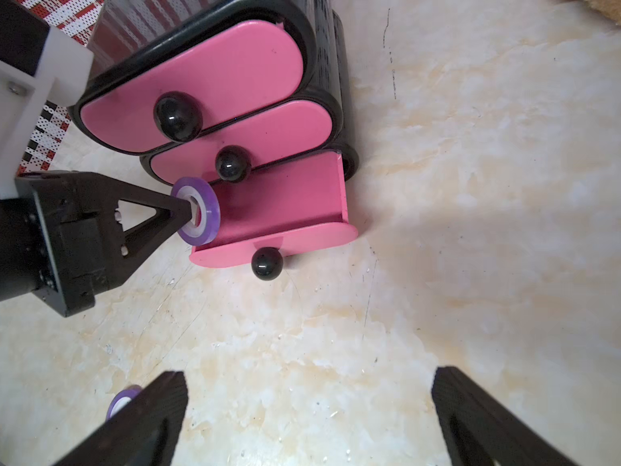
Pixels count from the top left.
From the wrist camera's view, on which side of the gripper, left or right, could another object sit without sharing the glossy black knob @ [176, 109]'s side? right
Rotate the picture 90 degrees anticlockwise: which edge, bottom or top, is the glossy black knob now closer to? bottom
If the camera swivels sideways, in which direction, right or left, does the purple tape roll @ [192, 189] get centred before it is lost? left
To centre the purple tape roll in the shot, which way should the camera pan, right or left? left
